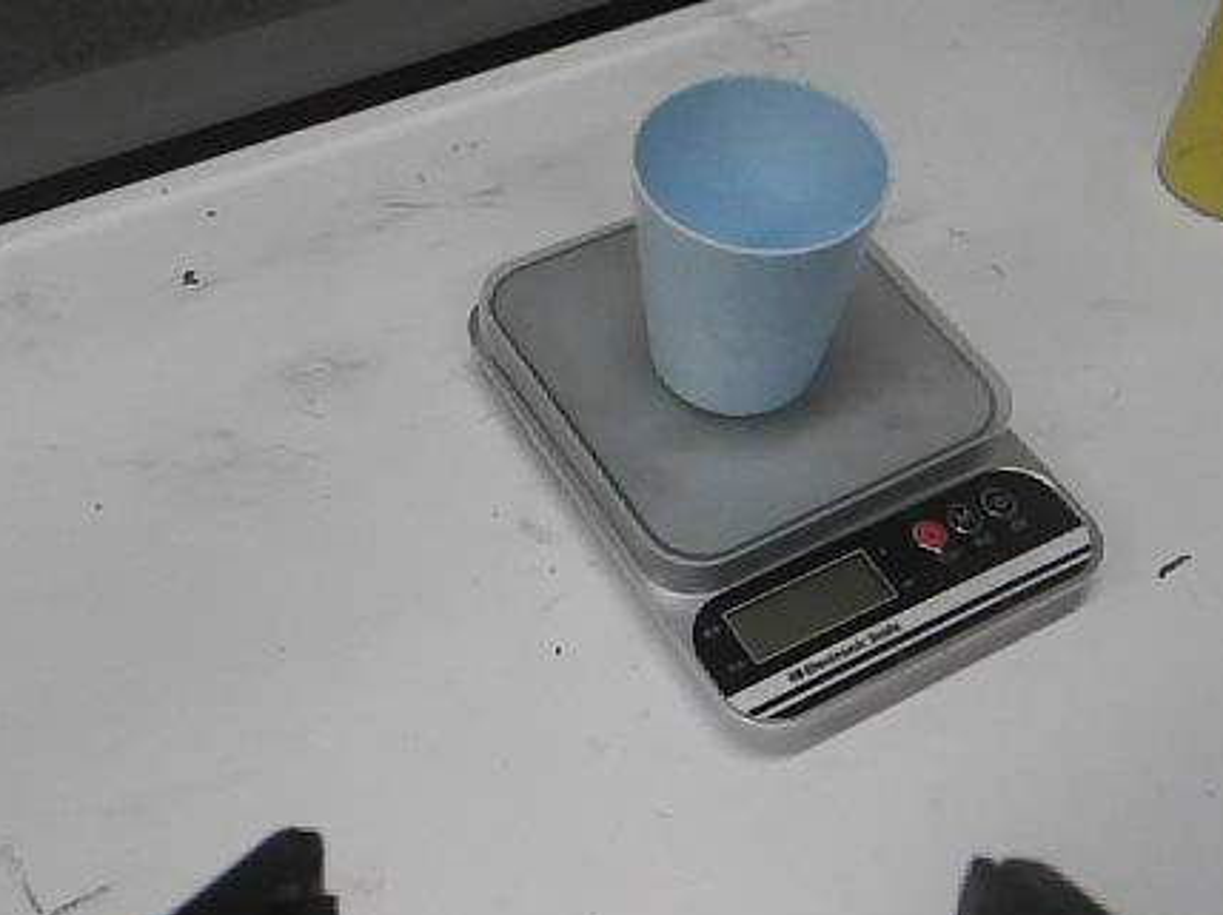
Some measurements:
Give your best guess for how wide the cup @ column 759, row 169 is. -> 2.6 in.
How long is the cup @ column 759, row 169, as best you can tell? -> 3.9 in.
